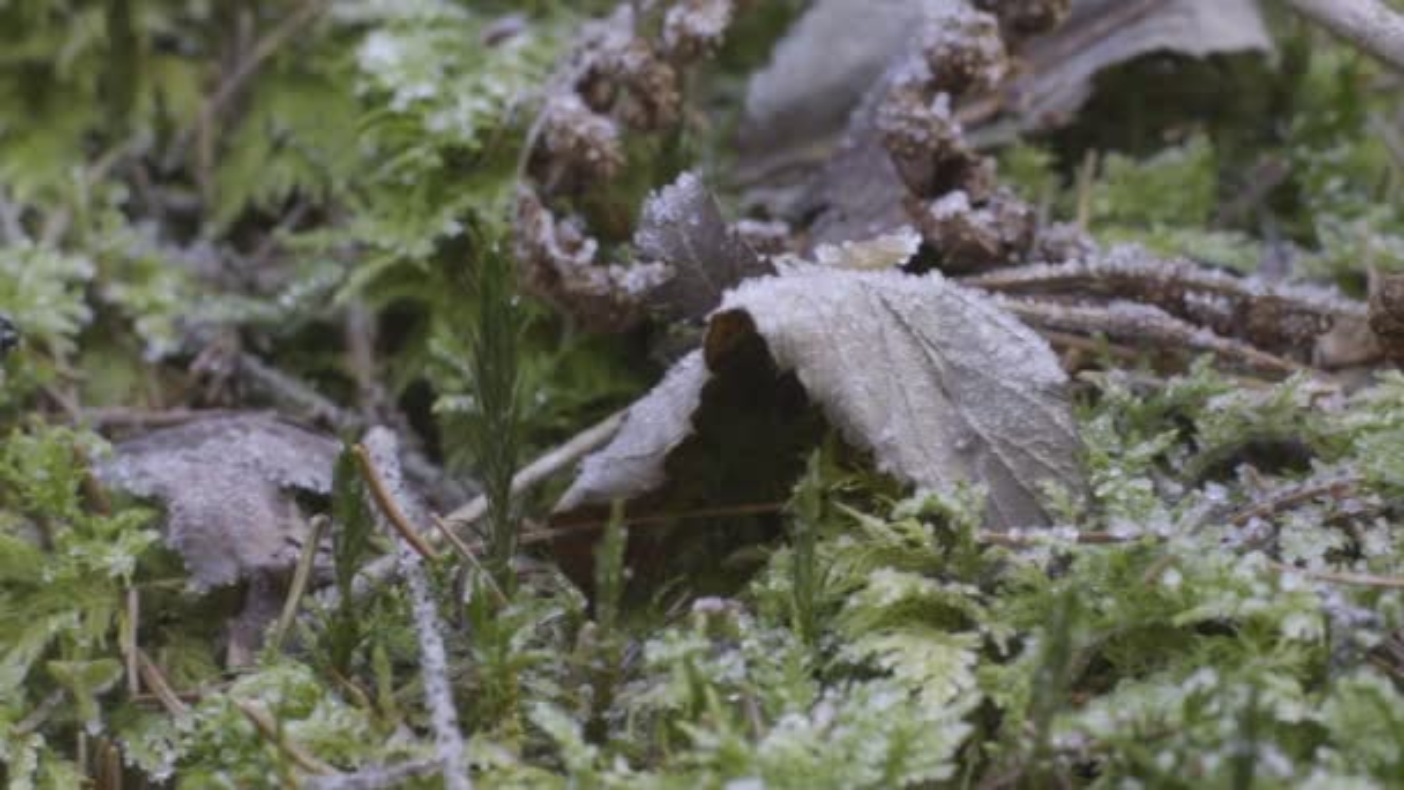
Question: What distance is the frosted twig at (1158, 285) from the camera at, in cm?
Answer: ~26 cm

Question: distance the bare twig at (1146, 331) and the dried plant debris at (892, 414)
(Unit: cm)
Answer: ~4 cm

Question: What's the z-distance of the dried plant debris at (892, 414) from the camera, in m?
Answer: ~0.23 m

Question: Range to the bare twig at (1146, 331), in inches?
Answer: ~10 in

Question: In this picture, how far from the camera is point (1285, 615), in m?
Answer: ~0.21 m

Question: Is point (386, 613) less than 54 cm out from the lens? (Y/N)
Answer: Y

